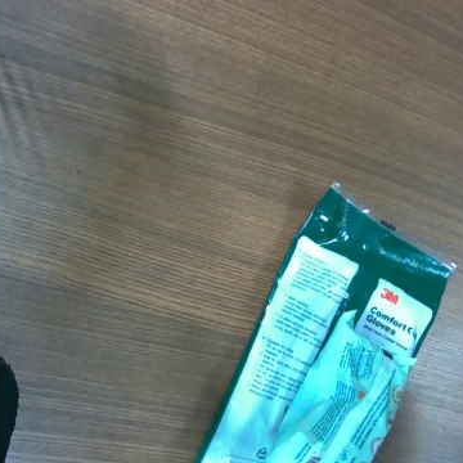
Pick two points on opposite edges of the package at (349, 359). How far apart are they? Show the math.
Physical span ≈ 11.6 cm
Endpoints: (260, 320), (404, 383)
Span in pixels = √((404 − 260)² + (383 − 320)²) = 157 px
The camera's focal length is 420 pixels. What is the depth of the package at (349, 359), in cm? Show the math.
Distance from the camera = focal length × physical span / span in pixels = 420 × 11.6 / 157 = 31.0 cm
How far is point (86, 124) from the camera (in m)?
0.279
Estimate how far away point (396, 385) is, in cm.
29.7
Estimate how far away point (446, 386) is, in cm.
34.6
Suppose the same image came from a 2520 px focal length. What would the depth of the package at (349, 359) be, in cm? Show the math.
Distance from the camera = focal length × physical span / span in pixels = 2520 × 11.6 / 157 = 186.2 cm
